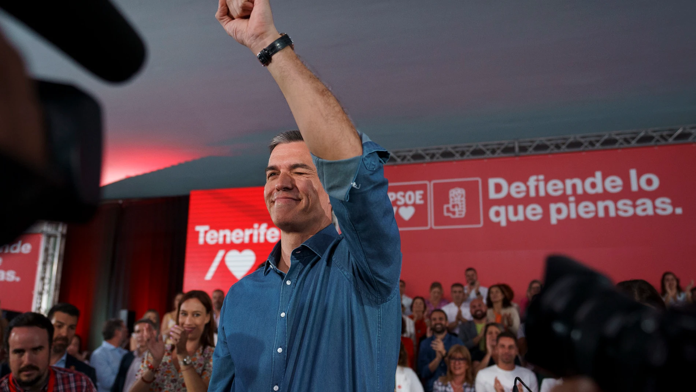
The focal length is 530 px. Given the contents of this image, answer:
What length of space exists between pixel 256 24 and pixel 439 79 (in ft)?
18.4

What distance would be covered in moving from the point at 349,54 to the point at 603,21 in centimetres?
254

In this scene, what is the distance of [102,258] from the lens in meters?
11.2

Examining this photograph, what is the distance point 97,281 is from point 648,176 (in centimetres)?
1031

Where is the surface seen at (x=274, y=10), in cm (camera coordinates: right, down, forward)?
(-71, -178, 507)

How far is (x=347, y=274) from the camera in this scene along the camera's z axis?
121 cm

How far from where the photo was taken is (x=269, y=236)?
847cm

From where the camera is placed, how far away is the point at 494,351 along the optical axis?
4.46m

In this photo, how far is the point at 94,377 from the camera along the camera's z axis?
3.92 m

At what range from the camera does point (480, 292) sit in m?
6.27

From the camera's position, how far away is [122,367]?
184 inches

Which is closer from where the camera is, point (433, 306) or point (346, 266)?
point (346, 266)

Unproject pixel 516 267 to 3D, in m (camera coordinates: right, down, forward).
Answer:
(2.00, 0.85, 6.30)

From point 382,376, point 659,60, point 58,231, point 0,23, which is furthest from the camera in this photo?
point 58,231

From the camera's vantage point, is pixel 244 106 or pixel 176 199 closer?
pixel 244 106

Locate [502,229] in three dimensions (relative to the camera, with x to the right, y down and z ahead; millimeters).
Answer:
(1870, 398, 6414)

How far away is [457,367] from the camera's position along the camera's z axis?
4480 millimetres

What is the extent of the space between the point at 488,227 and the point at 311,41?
3.04m

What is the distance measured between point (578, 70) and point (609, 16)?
0.95 m

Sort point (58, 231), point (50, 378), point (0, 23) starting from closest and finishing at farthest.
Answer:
point (0, 23) < point (50, 378) < point (58, 231)

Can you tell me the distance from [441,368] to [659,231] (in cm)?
310

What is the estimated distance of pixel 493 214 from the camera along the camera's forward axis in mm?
6480

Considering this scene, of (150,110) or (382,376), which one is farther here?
(150,110)
